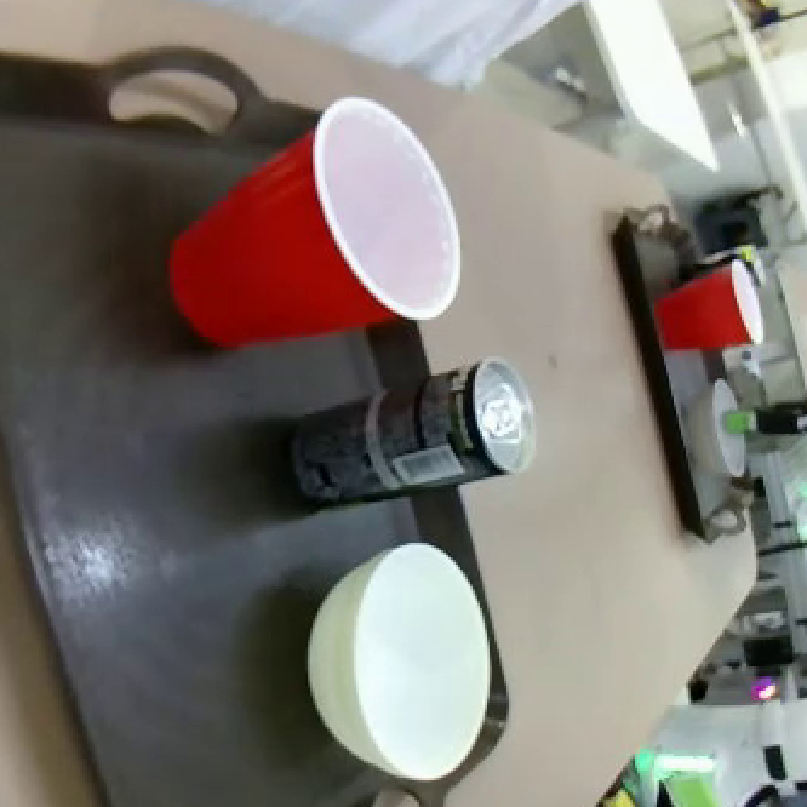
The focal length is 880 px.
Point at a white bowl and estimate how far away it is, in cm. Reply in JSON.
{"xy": [396, 643], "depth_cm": 39.8}
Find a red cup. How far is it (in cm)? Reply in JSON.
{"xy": [338, 241], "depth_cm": 32.3}
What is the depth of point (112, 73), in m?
0.351
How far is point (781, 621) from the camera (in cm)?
253.8
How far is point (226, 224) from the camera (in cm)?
36.0
